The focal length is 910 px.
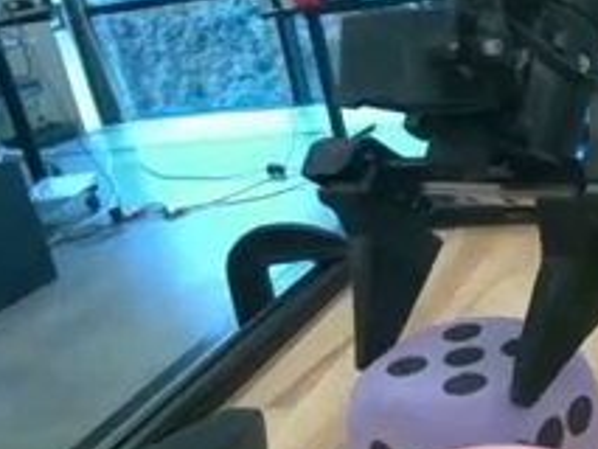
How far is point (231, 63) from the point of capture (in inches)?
211.85

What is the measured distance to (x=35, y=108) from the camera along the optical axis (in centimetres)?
541.9

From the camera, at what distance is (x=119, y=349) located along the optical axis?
3.17 metres

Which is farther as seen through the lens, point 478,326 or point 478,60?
point 478,326

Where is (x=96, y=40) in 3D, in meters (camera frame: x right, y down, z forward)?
(-1.081, -1.024, 5.614)

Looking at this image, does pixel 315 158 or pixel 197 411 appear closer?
pixel 315 158

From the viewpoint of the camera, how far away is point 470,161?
13.97 inches

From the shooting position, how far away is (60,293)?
3880mm

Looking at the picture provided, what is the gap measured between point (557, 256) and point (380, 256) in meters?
0.10

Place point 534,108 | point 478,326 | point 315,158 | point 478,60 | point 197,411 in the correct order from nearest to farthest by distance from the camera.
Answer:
point 478,60 → point 534,108 → point 478,326 → point 315,158 → point 197,411

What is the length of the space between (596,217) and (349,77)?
0.10 meters

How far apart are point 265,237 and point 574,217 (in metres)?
0.44

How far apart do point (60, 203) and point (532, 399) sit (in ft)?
15.36

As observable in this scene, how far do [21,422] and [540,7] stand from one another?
2697 millimetres

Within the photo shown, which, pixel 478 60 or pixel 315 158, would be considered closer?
pixel 478 60

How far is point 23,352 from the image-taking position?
10.991 feet

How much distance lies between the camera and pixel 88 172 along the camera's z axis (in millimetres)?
5439

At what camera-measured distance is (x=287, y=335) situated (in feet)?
2.07

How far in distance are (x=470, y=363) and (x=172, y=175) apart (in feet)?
16.03

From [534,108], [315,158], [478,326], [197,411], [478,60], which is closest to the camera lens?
[478,60]

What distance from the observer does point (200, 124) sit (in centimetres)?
556.6

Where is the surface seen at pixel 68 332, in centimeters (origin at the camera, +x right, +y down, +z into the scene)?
(-77.1, 38.4, 343.6)

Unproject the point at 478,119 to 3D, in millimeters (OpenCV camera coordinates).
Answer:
(68, -40, 342)
